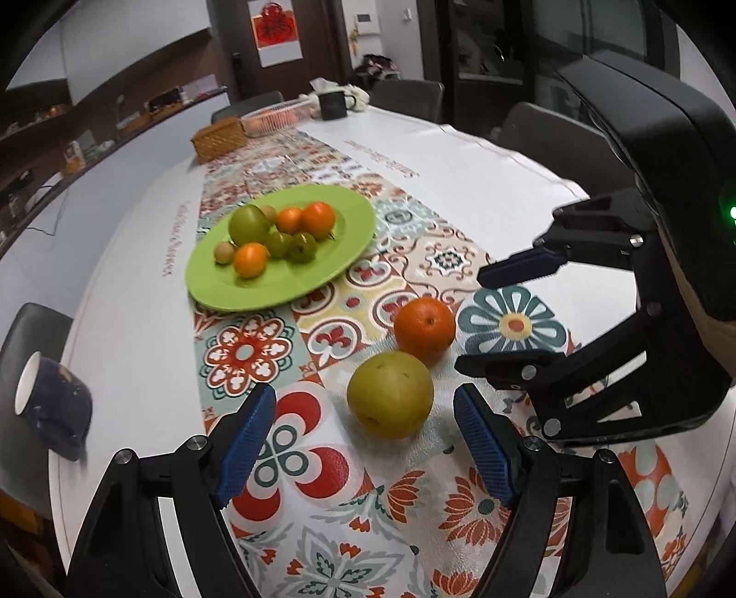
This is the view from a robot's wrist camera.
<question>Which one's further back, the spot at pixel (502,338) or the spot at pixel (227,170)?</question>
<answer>the spot at pixel (227,170)</answer>
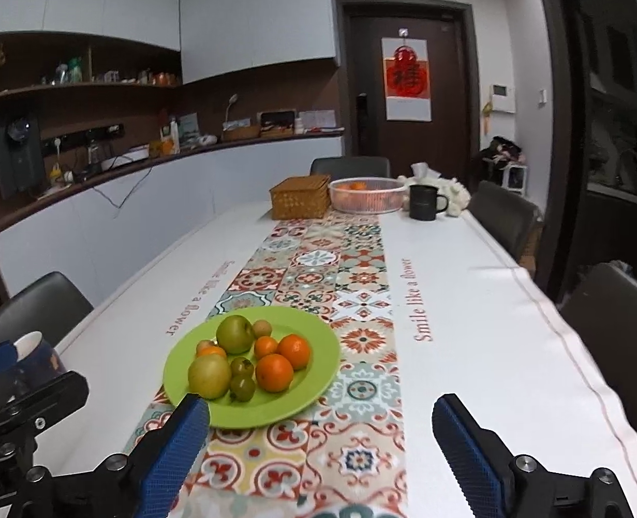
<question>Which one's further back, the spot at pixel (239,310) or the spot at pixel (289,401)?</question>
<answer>the spot at pixel (239,310)</answer>
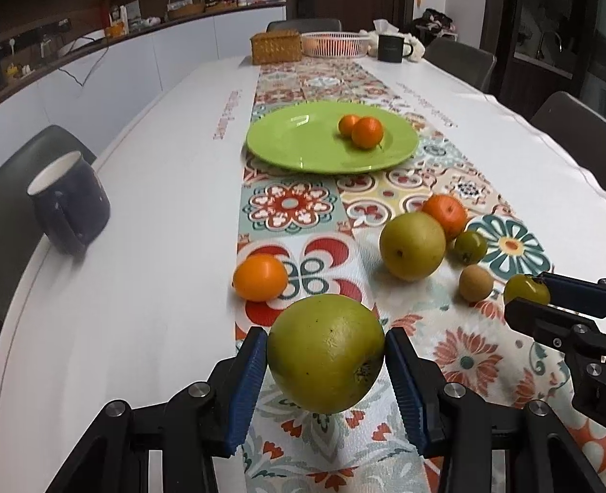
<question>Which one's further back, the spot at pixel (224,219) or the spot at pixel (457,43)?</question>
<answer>the spot at pixel (457,43)</answer>
